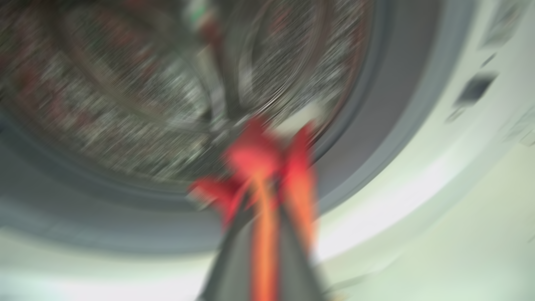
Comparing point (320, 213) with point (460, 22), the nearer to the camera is point (460, 22).
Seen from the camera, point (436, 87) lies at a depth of 0.11 meters.
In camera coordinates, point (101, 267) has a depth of 0.17 meters.
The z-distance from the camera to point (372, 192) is 0.19 meters.
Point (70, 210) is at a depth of 0.14 meters.
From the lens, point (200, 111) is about 0.47 meters away.
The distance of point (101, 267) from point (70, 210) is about 0.06 meters.
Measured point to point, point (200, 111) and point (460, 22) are 0.45 meters apart.
